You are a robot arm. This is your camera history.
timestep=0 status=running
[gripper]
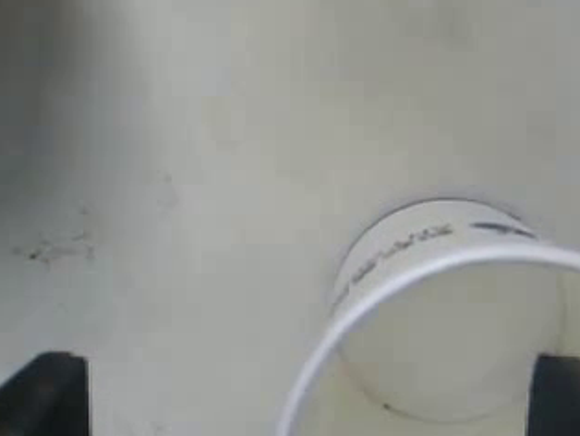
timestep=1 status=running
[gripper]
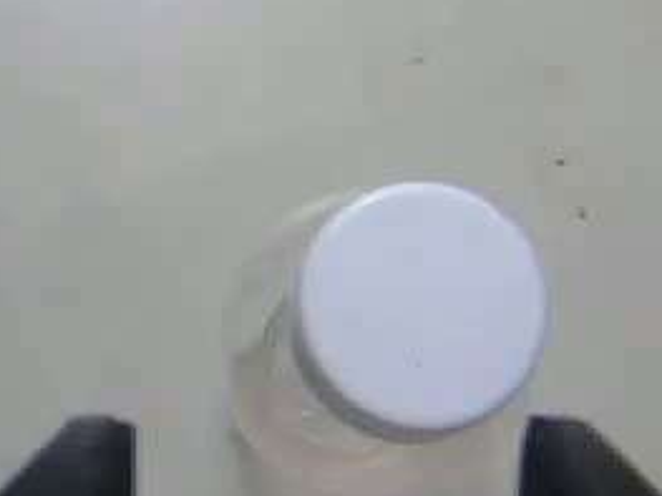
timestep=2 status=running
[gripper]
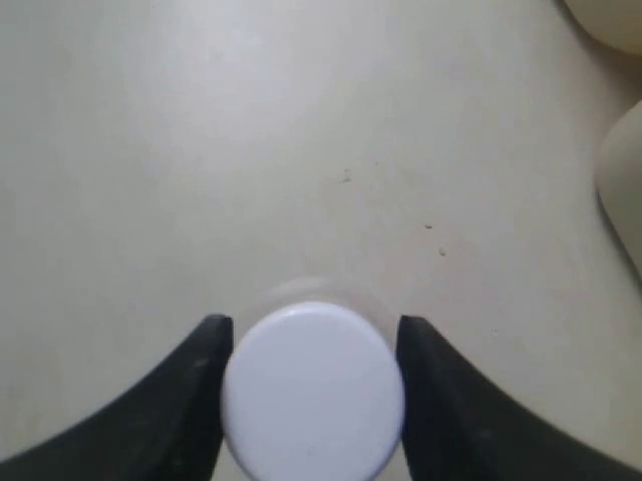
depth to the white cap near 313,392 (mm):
99
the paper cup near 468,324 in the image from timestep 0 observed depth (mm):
208
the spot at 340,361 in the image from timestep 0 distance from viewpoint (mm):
211
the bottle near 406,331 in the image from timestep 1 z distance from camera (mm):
189
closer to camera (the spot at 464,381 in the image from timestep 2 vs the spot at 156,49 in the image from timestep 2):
spot at 464,381 in the image from timestep 2
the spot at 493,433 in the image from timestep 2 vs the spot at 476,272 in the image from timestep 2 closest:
spot at 493,433 in the image from timestep 2
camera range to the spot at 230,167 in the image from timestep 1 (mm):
348
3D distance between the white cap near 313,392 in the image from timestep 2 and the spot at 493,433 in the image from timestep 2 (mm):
39
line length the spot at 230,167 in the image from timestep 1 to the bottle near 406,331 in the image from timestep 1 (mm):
167
